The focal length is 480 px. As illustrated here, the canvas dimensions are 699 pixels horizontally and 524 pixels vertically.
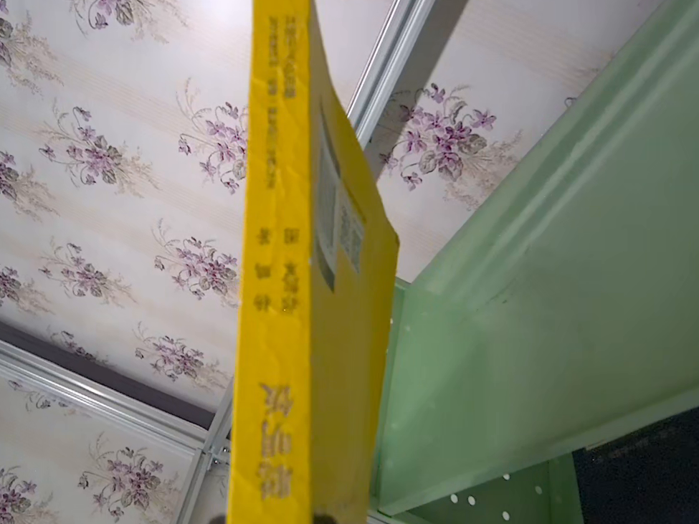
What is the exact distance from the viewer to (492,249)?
346mm

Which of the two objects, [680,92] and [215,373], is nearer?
[680,92]

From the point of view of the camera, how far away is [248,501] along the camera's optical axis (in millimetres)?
73

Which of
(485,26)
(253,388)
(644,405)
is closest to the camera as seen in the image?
(253,388)

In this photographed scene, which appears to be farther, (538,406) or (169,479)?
(169,479)

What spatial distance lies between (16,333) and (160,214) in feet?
1.586

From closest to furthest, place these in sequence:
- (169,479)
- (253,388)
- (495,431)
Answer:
(253,388) < (495,431) < (169,479)

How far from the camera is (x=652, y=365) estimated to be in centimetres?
19.6

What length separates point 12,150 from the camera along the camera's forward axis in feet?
2.082

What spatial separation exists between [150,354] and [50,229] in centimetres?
28.2

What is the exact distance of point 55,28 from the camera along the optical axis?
0.531 meters

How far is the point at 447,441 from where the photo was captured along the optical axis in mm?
310

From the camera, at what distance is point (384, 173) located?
0.594m

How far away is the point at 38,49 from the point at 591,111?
0.602m

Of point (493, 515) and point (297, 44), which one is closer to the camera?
point (297, 44)

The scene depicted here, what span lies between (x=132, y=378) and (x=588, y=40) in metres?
0.879

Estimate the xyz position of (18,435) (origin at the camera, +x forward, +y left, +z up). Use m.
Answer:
(0.754, 0.577, -0.285)

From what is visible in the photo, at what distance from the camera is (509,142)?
552 millimetres

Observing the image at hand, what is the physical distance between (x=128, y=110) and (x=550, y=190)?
19.89 inches

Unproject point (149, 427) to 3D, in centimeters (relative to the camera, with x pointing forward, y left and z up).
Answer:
(85.8, 37.8, -29.3)

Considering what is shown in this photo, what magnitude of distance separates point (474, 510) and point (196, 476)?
593 mm

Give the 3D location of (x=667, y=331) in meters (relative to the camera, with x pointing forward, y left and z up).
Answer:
(0.195, -0.110, -0.023)

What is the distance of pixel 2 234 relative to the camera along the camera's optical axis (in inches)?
28.75
